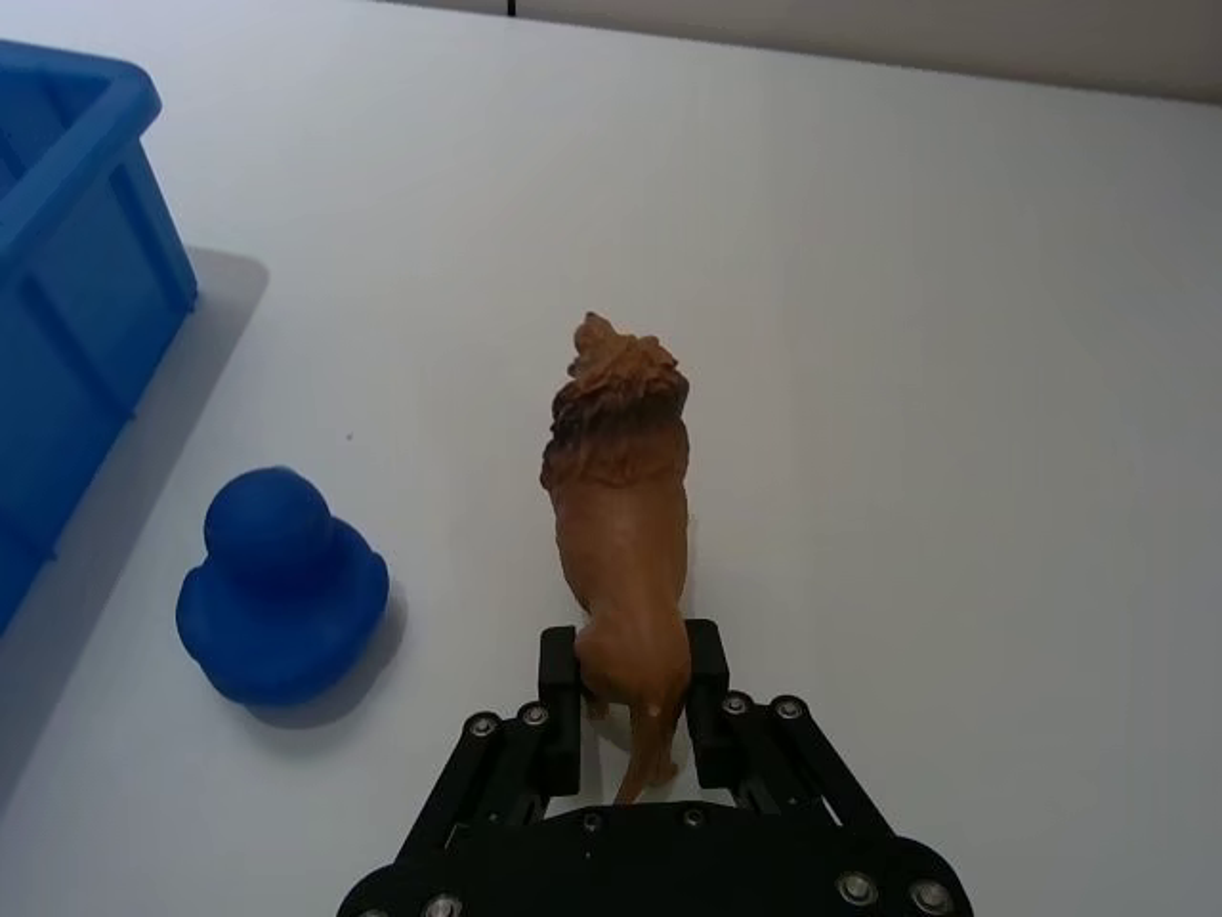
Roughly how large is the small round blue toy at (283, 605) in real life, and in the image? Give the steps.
Physical size ≈ 4.6 cm
Edge pixels: (205, 525), (347, 671)
Apparent size = √((347 − 205)² + (671 − 525)²) = 204 px
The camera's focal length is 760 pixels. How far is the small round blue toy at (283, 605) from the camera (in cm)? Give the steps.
Depth = focal length × physical size ÷ apparent size = 760 × 4.6 ÷ 204 = 17.1 cm
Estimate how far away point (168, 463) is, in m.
0.220
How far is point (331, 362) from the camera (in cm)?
25.0
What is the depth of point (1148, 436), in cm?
26.4
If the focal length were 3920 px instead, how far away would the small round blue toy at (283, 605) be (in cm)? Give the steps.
Depth = focal length × physical size ÷ apparent size = 3920 × 4.6 ÷ 204 = 88.4 cm
